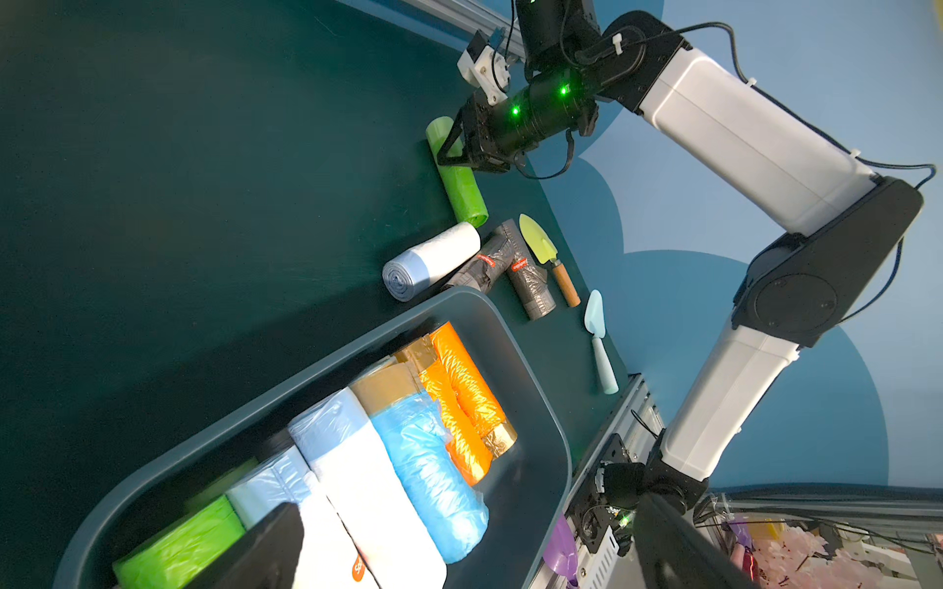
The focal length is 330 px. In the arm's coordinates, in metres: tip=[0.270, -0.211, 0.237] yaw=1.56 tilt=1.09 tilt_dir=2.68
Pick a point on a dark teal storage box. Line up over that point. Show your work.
Dark teal storage box: at (525, 485)
Where the gripper would land: (276, 497)
Gap right in the picture ≈ 0.256 m
Gap up in the picture ≈ 0.009 m
Picture right, in the arm's axes = (cos(yaw), sin(yaw)) = (cos(1.56), sin(1.56)) = (0.011, 1.000)
Picture up, in the arm's axes = (-sin(yaw), cos(yaw)) = (-1.000, 0.011)
Move = gap right * picture right + gap up * picture up = 0.256 * (0.011, 1.000) + 0.009 * (-1.000, 0.011) = (-0.006, 0.256) m
Target = tip + move = (0.270, -0.211) + (-0.006, 0.256) = (0.264, 0.045) m
Distance to move = sqrt((-0.006)^2 + 0.256^2) = 0.256 m
Lined up before moving (within 0.02 m)? 0.256 >= 0.02, so no
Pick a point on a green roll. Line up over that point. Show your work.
Green roll: at (459, 182)
Where the gripper would land: (276, 497)
Gap right in the picture ≈ 0.143 m
Gap up in the picture ≈ 0.369 m
Picture right, in the arm's axes = (cos(yaw), sin(yaw)) = (cos(1.56), sin(1.56)) = (0.011, 1.000)
Picture up, in the arm's axes = (-sin(yaw), cos(yaw)) = (-1.000, 0.011)
Move = gap right * picture right + gap up * picture up = 0.143 * (0.011, 1.000) + 0.369 * (-1.000, 0.011) = (-0.367, 0.147) m
Target = tip + move = (0.270, -0.211) + (-0.367, 0.147) = (-0.097, -0.064) m
Distance to move = sqrt((-0.367)^2 + 0.147^2) = 0.395 m
Lined up before moving (within 0.02 m)? 0.395 >= 0.02, so no
